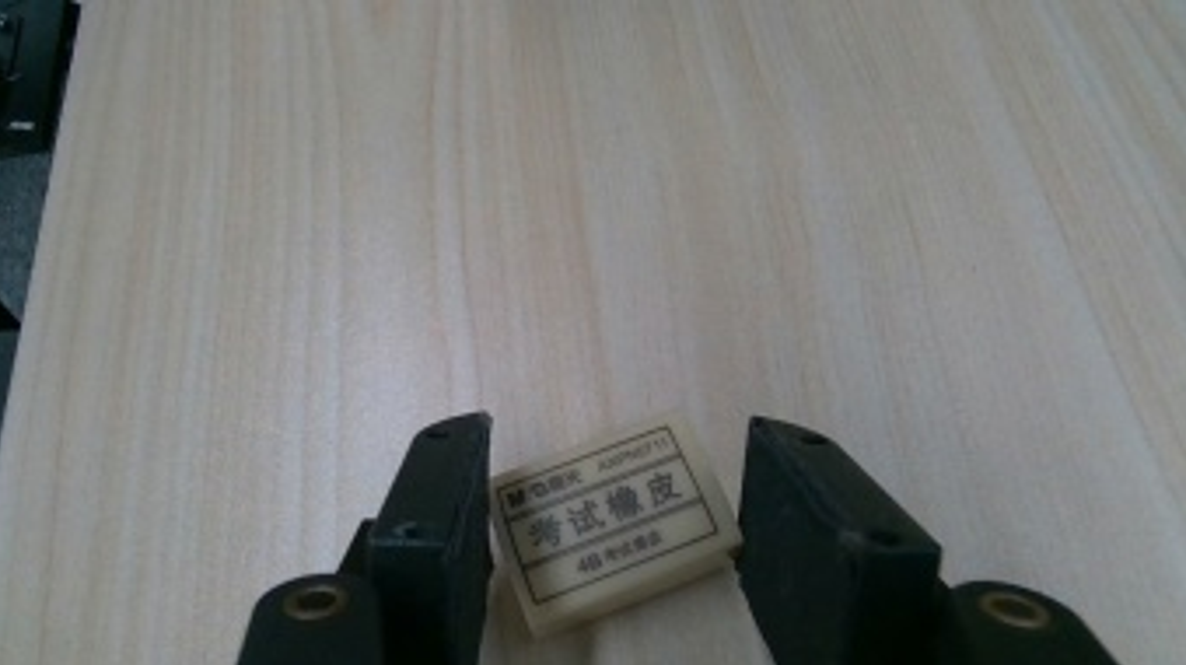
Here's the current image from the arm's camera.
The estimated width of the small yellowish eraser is 3.1 cm.
